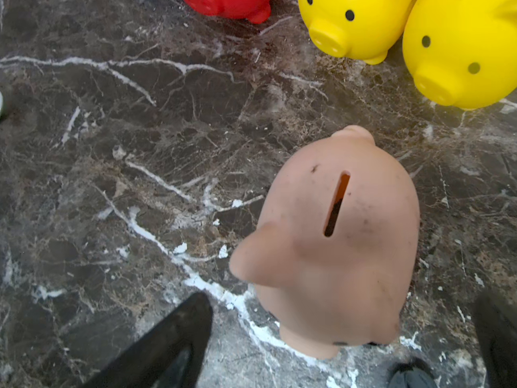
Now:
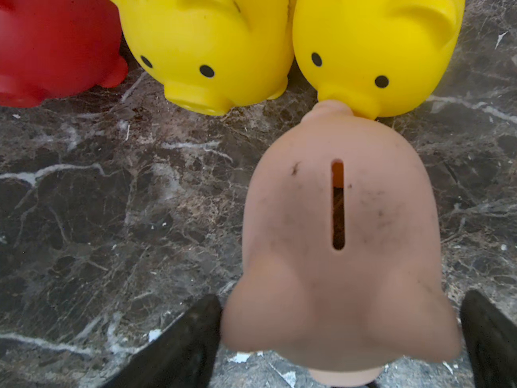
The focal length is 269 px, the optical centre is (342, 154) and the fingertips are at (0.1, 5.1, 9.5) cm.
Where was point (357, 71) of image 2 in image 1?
[456, 56]
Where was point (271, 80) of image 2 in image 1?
[385, 40]
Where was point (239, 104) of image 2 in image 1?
[353, 55]
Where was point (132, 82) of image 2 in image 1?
[270, 24]
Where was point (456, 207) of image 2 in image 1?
[503, 192]
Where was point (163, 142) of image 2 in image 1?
[280, 71]
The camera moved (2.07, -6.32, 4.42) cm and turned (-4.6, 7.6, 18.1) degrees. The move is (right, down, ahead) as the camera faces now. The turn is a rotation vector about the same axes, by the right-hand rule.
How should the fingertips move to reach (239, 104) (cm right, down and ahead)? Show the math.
In image 1: (353, 55)
Lens distortion: small, but non-square pixels can throw off triangulation
Depth ≈ 17.6 cm
Right of the camera ≈ -6.8 cm
Down from the camera ≈ -3.1 cm
Offset = (right, down, depth) - fingertips = (-6.8, -3.1, 17.6) - (0.1, 5.1, 9.5) = (-6.9, -8.2, 8.1) cm
Is that point where the fingertips would close? no
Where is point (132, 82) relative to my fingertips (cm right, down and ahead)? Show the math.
In image 1: (270, 24)
Lens distortion: small, but non-square pixels can throw off triangulation
Depth ≈ 23.1 cm
Right of the camera ≈ -18.2 cm
Down from the camera ≈ -5.8 cm
Offset = (right, down, depth) - fingertips = (-18.2, -5.8, 23.1) - (0.1, 5.1, 9.5) = (-18.3, -10.9, 13.6) cm
Is that point where the fingertips would close? no
